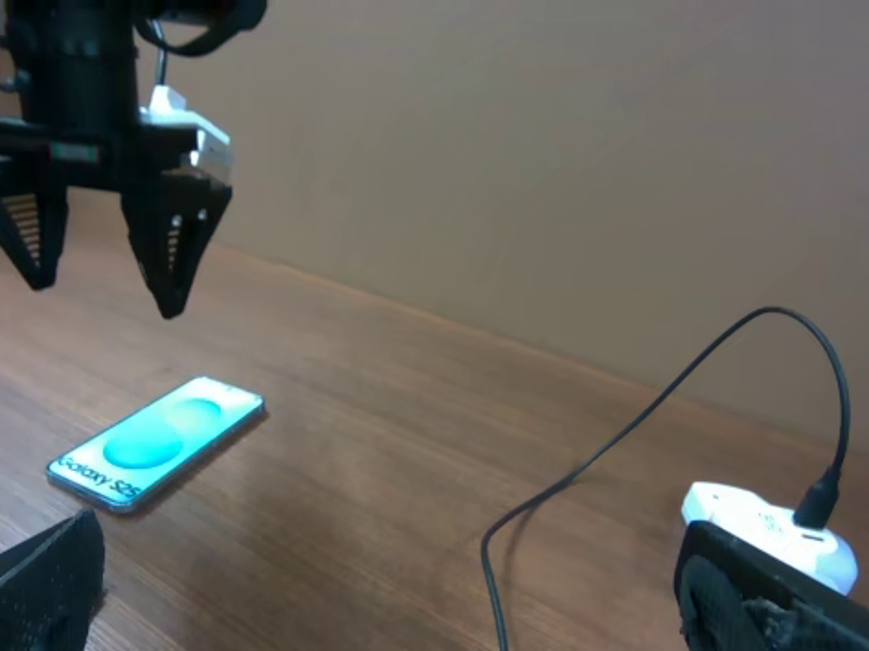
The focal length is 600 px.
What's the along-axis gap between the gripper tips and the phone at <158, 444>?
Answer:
252mm
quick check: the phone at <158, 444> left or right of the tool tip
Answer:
Left
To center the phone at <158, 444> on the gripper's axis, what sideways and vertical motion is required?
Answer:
Left by 155mm, down by 160mm
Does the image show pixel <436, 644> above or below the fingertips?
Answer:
Below
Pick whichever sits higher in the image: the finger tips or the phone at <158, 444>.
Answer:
The phone at <158, 444>
